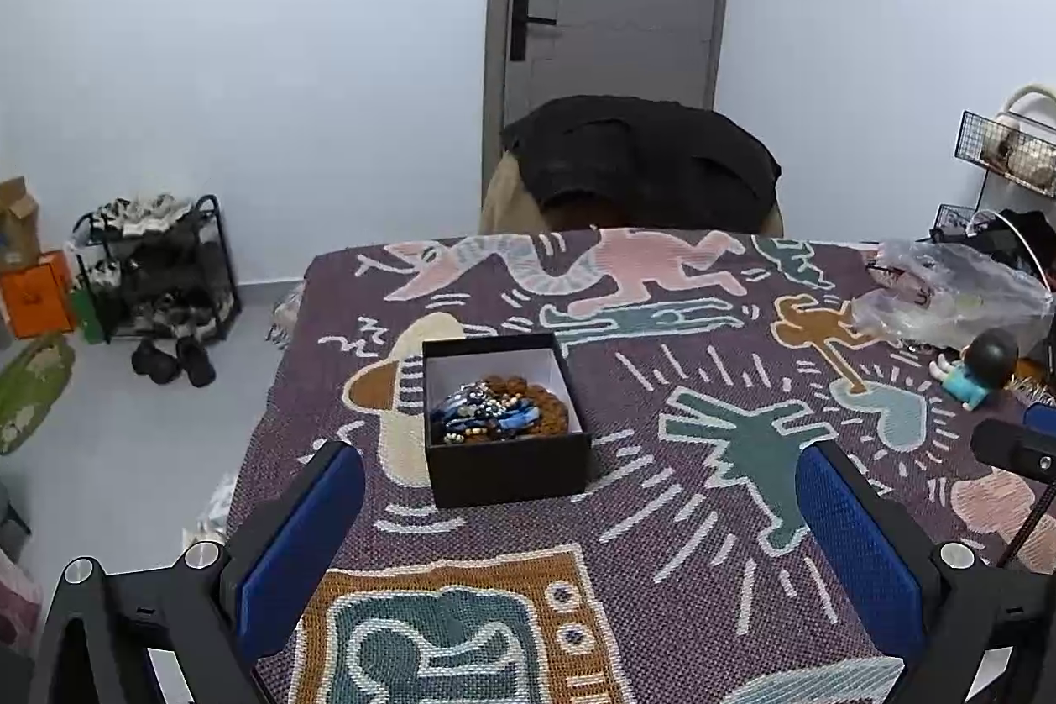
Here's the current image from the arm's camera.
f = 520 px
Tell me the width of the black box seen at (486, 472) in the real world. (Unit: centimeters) about 11.0 centimeters
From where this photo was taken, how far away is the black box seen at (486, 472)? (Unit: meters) about 0.307 meters
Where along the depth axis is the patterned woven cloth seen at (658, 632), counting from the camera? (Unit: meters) about 0.248 meters
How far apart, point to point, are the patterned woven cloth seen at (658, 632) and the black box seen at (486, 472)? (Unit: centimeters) about 14.4 centimeters
